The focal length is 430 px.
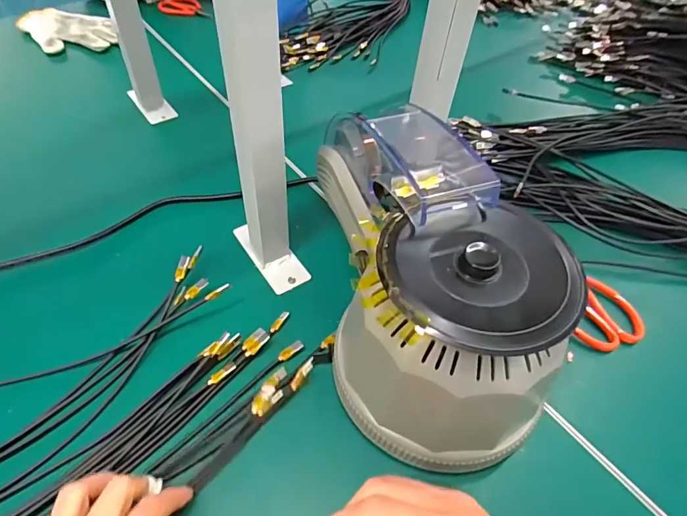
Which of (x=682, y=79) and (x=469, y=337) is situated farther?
(x=682, y=79)

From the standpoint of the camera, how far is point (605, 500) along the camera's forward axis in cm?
32.7

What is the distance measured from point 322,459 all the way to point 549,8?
99.5cm

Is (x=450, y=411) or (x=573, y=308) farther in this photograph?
(x=450, y=411)

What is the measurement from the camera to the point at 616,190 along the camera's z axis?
0.514 metres

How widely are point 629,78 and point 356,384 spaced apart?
710 millimetres

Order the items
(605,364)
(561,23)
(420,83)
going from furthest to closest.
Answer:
(561,23) > (605,364) > (420,83)

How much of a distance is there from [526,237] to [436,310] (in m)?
0.084

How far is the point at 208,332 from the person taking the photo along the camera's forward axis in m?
0.378

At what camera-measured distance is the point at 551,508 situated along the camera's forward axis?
341 millimetres

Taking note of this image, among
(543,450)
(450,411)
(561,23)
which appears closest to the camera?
(450,411)

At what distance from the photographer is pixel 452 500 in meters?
0.217

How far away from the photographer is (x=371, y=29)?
76.9cm

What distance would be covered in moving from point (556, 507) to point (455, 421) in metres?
0.134

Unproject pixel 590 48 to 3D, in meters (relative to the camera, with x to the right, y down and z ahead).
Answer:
(0.418, -0.356, 0.759)

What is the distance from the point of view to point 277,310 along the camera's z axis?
1.317 ft

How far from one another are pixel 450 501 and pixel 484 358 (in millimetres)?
75

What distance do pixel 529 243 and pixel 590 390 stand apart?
0.517 metres

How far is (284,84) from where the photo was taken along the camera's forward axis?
2.211 feet

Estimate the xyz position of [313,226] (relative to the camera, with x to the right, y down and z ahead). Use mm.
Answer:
(-34, -34, 465)

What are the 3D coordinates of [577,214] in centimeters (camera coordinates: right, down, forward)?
(24.7, -4.6, 47.3)

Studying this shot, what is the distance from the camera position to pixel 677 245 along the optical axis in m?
0.477

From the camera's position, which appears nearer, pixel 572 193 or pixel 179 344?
pixel 179 344
